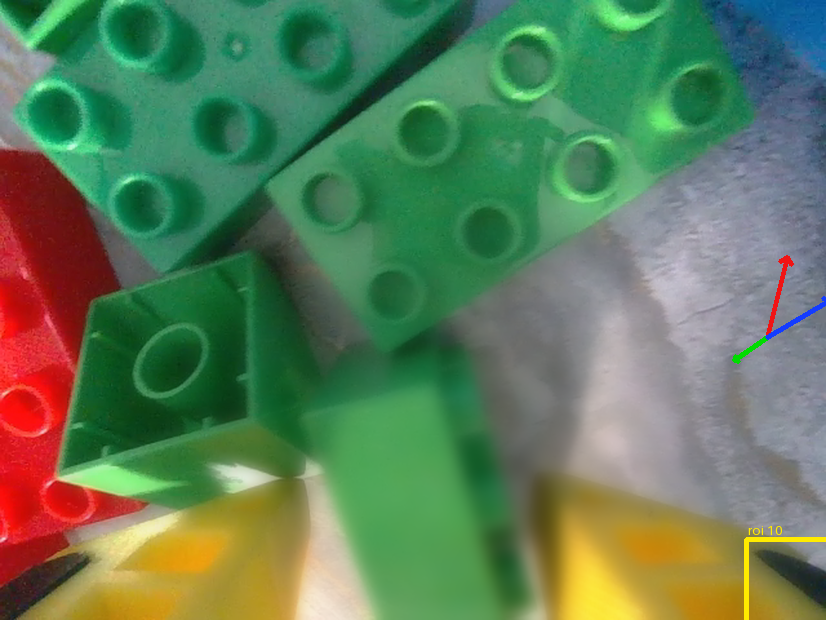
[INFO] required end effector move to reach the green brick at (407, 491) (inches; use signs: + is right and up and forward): (-0.1, +0.7, -0.6)
